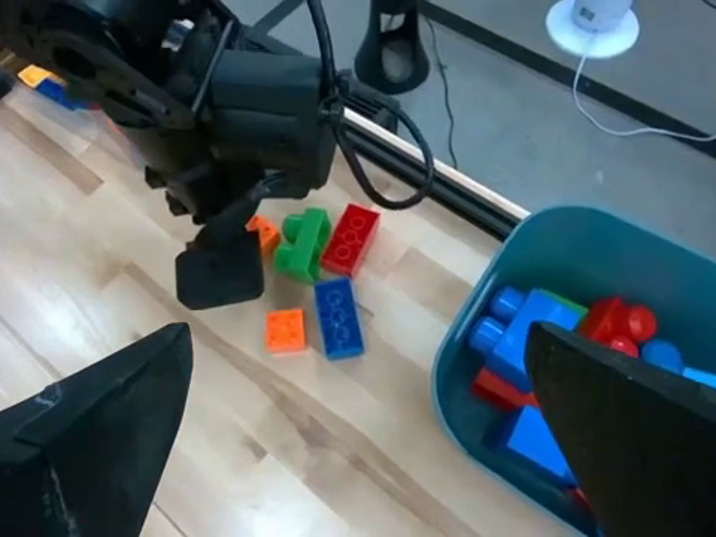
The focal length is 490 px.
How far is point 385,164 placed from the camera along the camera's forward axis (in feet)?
1.60

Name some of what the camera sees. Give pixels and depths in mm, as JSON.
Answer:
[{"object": "teal plastic tub", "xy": [595, 284], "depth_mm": 382}, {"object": "blue studded brick", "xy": [339, 316], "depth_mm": 413}, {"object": "red studded brick", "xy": [351, 237], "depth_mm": 445}]

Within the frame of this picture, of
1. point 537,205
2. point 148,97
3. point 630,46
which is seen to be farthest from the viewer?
point 630,46

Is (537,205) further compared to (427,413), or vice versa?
(537,205)

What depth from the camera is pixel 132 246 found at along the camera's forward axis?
18.33 inches

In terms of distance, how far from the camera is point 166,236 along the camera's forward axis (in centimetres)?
46.9

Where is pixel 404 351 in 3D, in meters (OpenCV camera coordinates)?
(0.039, 0.070, 0.417)

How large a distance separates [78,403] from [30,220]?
52.0 cm

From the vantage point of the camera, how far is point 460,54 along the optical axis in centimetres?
166.8

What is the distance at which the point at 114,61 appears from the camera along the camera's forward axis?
20.4cm

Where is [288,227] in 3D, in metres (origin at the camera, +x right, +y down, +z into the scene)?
(-0.064, -0.038, 0.442)

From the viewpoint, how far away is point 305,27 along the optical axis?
5.671ft

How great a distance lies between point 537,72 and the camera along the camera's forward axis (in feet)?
5.33

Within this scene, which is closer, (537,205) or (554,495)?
(554,495)

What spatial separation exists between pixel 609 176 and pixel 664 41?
0.59m

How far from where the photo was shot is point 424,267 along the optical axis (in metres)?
0.45

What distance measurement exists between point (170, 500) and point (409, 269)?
0.28 metres

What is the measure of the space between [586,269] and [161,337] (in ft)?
1.16
